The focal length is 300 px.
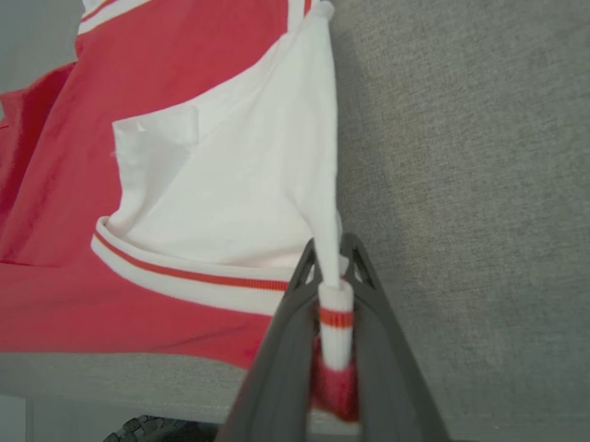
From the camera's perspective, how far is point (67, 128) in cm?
23.0

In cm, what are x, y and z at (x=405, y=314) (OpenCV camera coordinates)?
(4.5, 3.8, 11.8)

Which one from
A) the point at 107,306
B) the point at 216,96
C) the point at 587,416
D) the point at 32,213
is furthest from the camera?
the point at 32,213

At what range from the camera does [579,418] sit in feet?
0.30

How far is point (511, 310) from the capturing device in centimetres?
10.1

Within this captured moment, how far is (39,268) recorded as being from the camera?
0.23 m

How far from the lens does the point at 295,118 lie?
128 mm

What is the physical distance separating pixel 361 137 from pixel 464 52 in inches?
2.02

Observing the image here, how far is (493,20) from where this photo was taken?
0.11 m

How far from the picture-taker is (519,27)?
10.4cm

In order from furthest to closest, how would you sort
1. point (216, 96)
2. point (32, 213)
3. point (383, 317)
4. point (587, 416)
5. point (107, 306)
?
point (32, 213) > point (107, 306) > point (216, 96) > point (587, 416) > point (383, 317)

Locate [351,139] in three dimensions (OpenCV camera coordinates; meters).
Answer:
(0.025, -0.036, 0.132)

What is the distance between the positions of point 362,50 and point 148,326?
0.19 m

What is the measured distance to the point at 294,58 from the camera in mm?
129

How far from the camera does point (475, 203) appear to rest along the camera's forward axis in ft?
0.35

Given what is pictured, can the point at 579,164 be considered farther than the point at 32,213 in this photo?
No

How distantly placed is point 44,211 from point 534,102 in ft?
1.01

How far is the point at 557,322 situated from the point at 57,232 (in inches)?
11.45

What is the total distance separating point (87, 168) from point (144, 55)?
8.4 centimetres

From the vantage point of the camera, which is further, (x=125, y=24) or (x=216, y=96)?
(x=125, y=24)

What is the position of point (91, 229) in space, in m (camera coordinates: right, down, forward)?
(-0.131, 0.006, 0.207)

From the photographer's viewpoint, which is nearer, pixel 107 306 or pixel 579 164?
pixel 579 164

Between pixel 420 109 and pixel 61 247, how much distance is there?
24.7 centimetres
